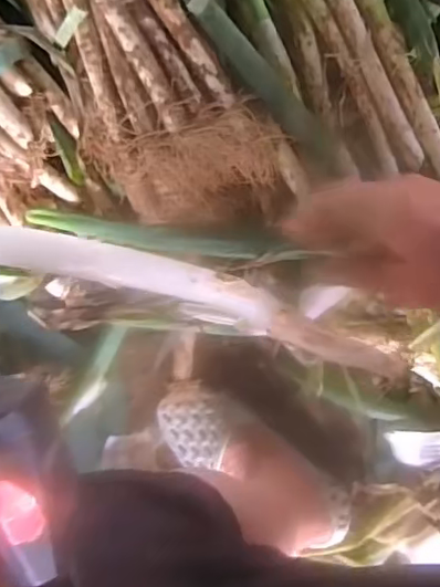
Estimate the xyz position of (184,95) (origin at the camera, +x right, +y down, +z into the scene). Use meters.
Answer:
(-0.038, -0.214, 0.654)

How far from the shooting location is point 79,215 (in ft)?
2.476

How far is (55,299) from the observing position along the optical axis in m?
0.797

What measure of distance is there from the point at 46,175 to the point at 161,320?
218 mm

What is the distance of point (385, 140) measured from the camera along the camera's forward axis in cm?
68.1

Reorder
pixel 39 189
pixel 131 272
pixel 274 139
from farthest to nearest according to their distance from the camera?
pixel 39 189
pixel 274 139
pixel 131 272

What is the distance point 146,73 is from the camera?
2.148ft

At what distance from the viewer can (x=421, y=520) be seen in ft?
2.265

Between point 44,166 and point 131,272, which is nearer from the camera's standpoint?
point 131,272

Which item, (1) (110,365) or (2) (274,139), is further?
(1) (110,365)

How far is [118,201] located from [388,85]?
0.345m

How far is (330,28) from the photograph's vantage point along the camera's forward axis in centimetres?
69.9

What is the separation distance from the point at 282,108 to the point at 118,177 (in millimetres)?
201

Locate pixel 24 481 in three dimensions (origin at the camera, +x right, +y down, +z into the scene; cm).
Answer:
(-6.6, 6.4, 24.4)

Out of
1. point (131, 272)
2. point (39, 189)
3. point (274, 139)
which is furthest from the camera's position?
point (39, 189)

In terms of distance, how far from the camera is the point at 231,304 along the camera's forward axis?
1.086 ft

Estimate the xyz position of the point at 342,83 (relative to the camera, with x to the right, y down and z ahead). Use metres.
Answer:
(0.145, -0.249, 0.694)

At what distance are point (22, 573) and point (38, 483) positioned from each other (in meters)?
0.032

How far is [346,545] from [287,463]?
114 millimetres

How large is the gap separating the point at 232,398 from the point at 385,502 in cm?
20.2

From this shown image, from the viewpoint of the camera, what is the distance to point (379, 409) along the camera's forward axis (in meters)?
0.674

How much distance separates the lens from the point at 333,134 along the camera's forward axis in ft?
2.263
